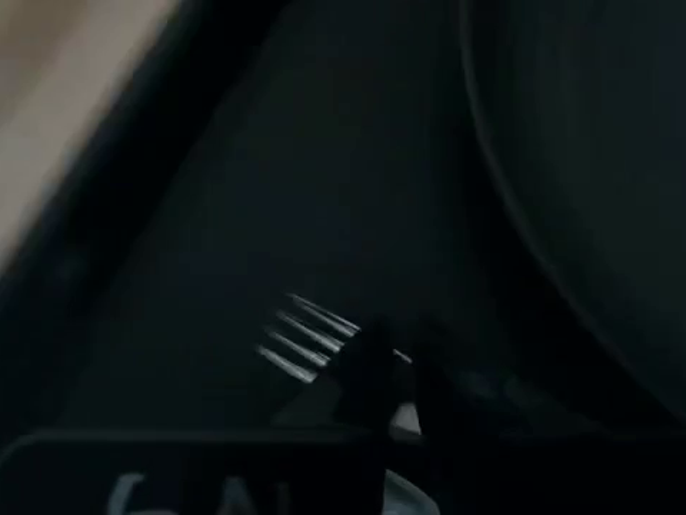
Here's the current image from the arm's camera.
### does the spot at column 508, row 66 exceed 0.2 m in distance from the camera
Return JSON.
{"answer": false}

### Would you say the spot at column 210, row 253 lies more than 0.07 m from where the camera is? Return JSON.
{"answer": true}

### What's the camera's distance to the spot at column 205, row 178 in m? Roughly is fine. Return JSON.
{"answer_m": 0.15}

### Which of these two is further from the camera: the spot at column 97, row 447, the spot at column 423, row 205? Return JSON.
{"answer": "spot at column 423, row 205"}

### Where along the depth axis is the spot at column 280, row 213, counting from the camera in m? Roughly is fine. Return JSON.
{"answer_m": 0.15}

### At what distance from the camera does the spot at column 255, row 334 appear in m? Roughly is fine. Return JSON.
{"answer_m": 0.14}

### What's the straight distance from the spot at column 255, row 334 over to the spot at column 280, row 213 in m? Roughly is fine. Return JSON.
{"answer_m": 0.04}

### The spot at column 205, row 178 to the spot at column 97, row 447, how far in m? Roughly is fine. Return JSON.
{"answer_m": 0.12}

